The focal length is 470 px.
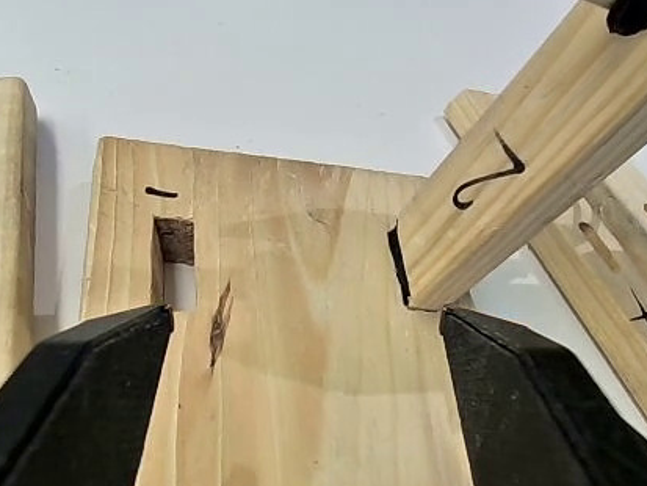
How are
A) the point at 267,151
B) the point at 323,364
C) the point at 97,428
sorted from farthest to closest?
the point at 267,151 → the point at 323,364 → the point at 97,428

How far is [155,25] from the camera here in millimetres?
239

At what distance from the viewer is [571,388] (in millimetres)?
64

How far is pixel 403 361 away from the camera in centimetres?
15.7

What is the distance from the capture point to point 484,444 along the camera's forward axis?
78mm

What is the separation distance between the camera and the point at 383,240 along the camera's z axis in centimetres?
18.2

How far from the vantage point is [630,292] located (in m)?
0.220

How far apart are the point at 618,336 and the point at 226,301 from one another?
188 millimetres

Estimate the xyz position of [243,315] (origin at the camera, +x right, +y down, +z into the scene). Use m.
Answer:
(-0.025, 0.023, 0.148)

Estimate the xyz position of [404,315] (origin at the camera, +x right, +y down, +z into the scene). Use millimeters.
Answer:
(29, 26, 168)

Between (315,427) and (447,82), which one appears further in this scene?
(447,82)

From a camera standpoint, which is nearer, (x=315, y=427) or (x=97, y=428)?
(x=97, y=428)

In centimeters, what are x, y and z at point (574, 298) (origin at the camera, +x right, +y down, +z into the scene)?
(12.4, 2.8, 23.5)

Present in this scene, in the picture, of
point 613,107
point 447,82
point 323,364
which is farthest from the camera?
point 447,82

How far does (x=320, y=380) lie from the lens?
0.474 feet

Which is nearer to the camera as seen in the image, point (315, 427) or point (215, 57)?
point (315, 427)

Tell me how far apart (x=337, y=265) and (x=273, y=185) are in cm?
3.9

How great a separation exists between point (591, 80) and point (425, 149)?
135 millimetres

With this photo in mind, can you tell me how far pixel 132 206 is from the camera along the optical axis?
158 millimetres

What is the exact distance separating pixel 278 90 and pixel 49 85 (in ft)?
0.327

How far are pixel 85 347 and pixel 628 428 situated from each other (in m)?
0.075

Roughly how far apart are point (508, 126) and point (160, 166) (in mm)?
115

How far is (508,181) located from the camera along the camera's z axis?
0.143 metres
